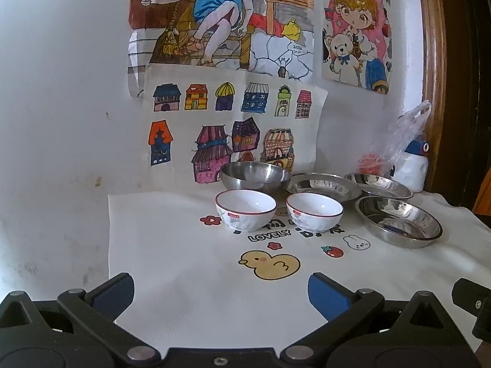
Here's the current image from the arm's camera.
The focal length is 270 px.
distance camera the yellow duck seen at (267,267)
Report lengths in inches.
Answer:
12.3
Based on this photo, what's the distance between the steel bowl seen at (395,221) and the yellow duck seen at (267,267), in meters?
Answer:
0.292
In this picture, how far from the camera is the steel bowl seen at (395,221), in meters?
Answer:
0.423
